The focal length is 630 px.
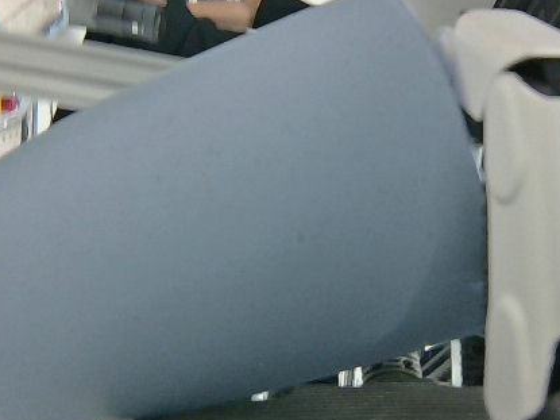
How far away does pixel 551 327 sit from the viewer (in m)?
0.078

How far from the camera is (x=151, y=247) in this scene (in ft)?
0.390

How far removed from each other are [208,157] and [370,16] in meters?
0.039

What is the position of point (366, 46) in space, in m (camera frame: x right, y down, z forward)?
(0.015, -0.029, 0.110)

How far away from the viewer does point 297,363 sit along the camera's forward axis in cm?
12.6

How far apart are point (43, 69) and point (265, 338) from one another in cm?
65.8

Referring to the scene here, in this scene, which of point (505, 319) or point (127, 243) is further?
point (127, 243)

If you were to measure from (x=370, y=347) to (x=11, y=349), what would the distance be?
7.7 centimetres

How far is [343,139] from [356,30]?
0.068 ft

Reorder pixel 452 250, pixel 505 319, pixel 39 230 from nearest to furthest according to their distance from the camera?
pixel 505 319 < pixel 452 250 < pixel 39 230

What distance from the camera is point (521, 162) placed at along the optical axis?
3.24 inches

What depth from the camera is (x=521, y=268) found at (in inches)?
3.21

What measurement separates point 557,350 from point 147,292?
77 millimetres

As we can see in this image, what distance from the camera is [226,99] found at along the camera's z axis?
116 mm

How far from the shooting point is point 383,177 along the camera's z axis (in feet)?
0.349

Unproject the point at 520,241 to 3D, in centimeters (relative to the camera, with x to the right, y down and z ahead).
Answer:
(3.2, 0.4, 8.2)

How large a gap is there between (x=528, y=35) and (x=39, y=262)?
0.334 feet

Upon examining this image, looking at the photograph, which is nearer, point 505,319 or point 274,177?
point 505,319

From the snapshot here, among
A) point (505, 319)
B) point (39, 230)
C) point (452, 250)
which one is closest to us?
point (505, 319)

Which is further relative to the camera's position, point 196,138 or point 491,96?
point 196,138

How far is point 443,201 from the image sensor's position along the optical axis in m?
0.105

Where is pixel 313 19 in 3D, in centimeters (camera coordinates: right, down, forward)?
(0.6, -3.6, 11.8)

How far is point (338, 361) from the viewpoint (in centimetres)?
12.8
